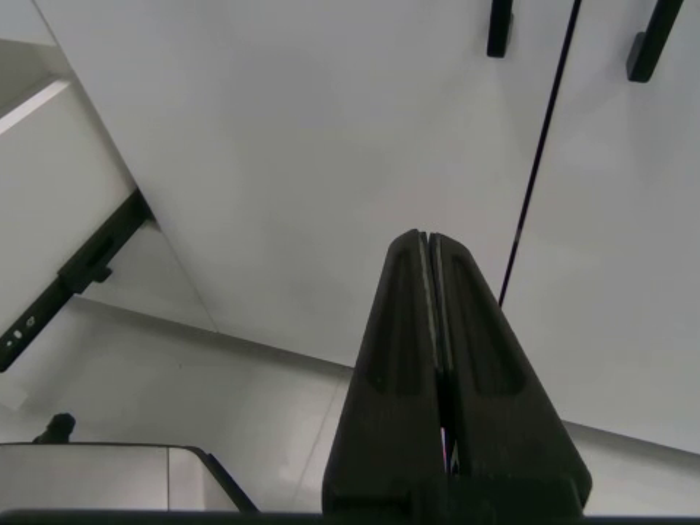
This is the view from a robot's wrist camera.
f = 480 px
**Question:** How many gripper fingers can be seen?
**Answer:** Two

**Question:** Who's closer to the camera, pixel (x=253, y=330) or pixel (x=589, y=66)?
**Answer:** Pixel (x=589, y=66)

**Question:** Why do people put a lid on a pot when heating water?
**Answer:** A lid keeps heat in, so the water boils sooner.

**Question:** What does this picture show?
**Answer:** A dark two-fingered gripper is in front of pale cabinet doors with black handles, with a light floor below.

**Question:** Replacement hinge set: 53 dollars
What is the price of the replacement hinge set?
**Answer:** 53 dollars

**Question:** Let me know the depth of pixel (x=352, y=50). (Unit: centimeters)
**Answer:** 33.1 centimetres

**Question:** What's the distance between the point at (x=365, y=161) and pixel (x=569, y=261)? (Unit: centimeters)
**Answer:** 19.4 centimetres

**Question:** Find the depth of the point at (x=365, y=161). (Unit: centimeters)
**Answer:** 40.3 centimetres

